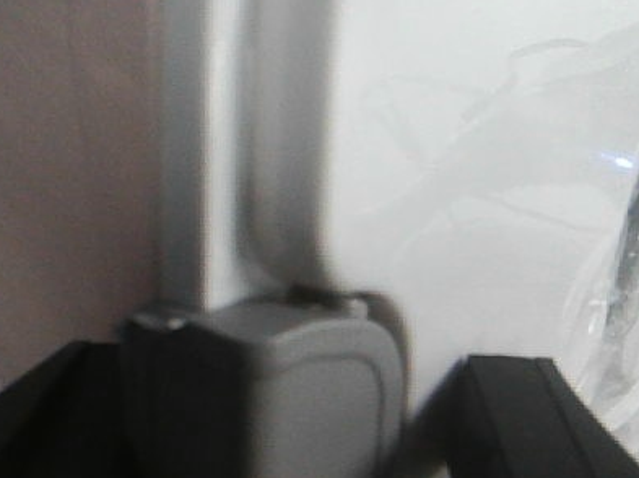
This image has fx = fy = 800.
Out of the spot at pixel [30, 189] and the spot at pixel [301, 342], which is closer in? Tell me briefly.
the spot at pixel [301, 342]
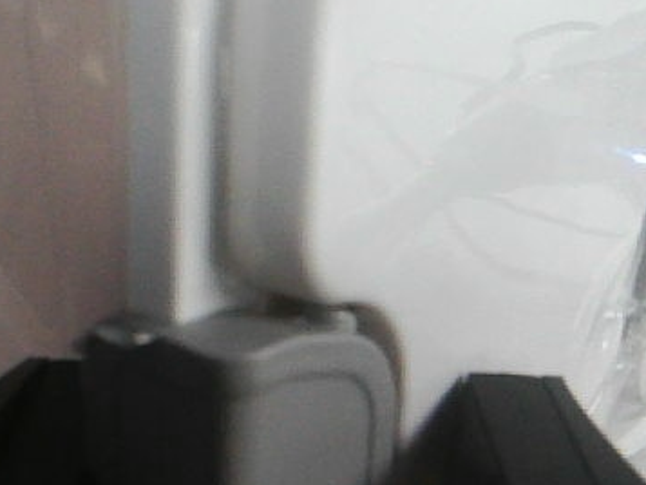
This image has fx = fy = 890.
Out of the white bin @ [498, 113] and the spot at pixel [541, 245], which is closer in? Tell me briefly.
the white bin @ [498, 113]
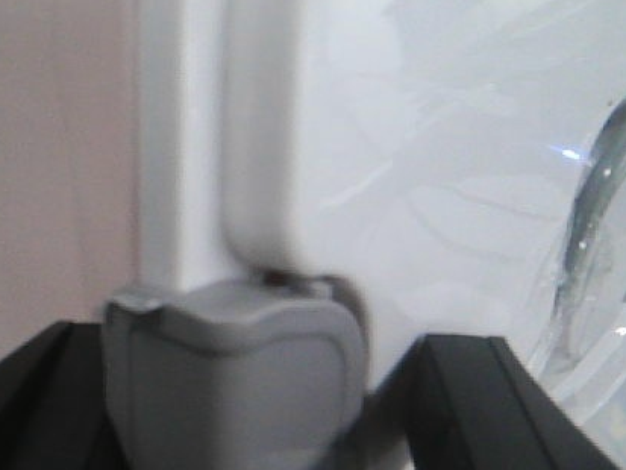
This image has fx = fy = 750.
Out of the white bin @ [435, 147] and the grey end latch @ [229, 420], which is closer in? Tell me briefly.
the grey end latch
